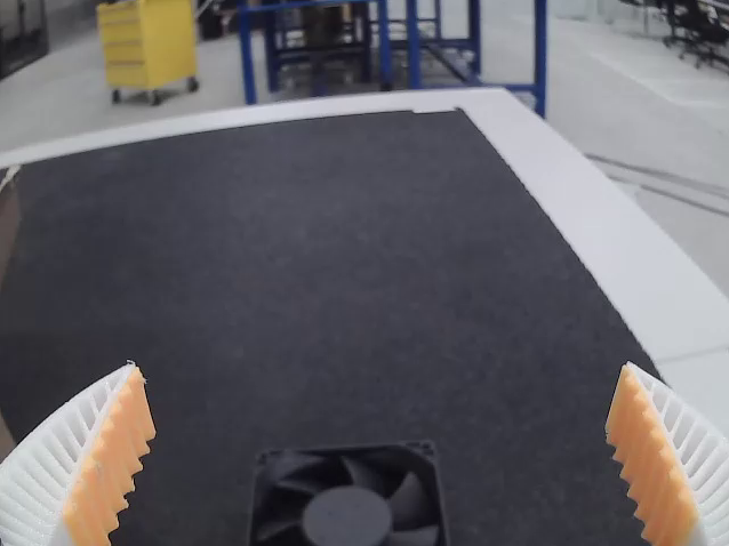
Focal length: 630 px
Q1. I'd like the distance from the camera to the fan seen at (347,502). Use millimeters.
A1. 285 mm.

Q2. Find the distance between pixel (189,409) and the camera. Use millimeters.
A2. 390 mm.

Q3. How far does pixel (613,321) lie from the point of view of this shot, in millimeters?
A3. 446 mm.

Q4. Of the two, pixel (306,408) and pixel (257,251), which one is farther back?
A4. Pixel (257,251).

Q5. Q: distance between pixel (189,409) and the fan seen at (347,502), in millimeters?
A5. 151 mm.

